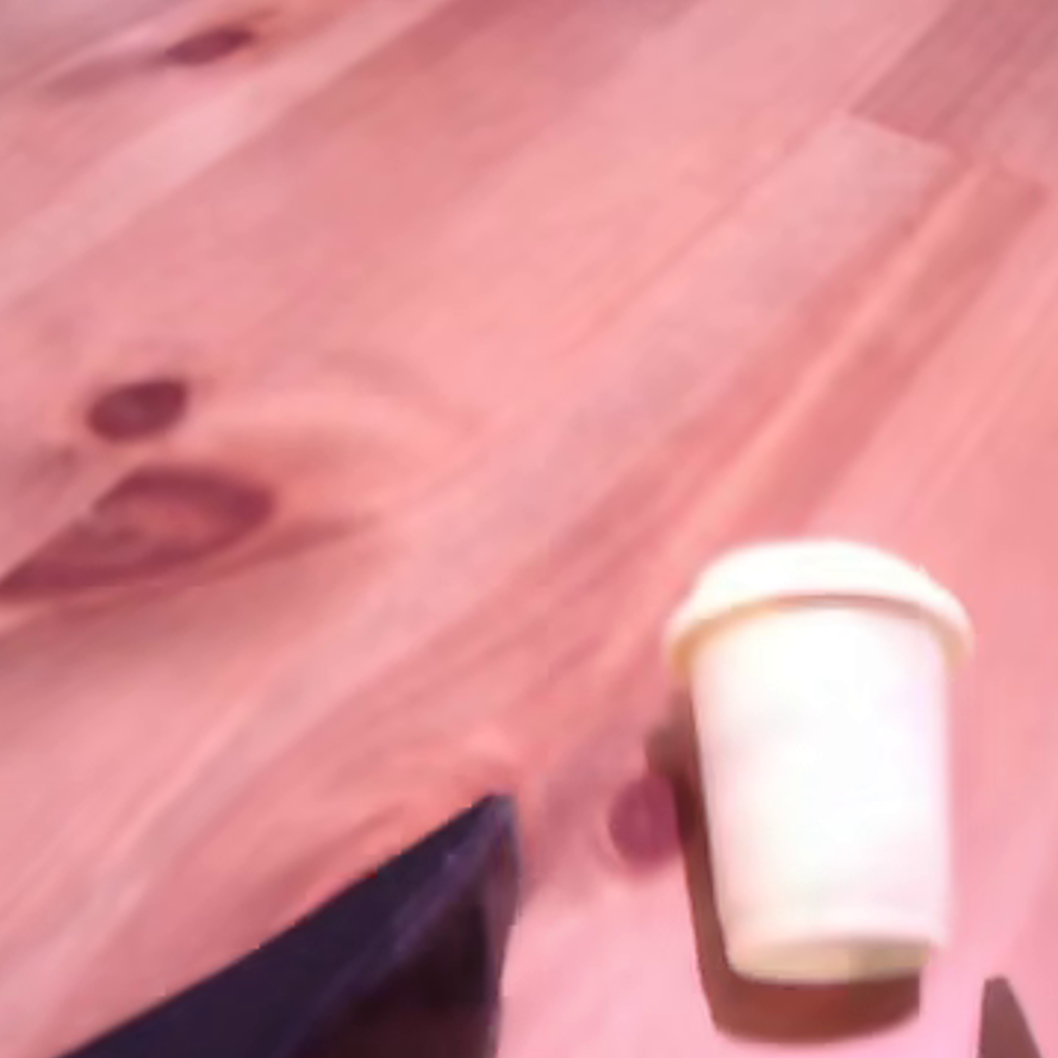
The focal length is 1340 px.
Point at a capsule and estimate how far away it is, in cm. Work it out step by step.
Location: (817, 755)
Edge pixels: (817, 540), (817, 982)
Apparent span = 982 - 540 = 442 px
True span: about 4.9 cm
Depth = focal length * true span / apparent span = 1340 * 4.9 / 442 = 14.9 cm
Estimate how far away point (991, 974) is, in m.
0.15
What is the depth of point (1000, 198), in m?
0.25
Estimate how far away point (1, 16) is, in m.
0.28
